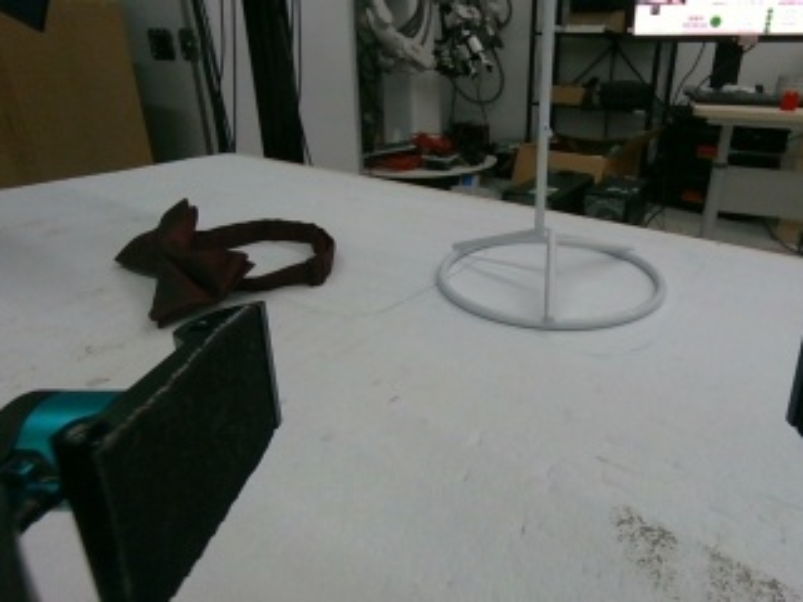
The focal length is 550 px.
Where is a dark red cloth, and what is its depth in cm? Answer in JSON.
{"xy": [194, 264], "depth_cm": 29.1}
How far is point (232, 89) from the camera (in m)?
1.50
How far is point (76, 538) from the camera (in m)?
0.16
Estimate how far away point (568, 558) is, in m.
0.15
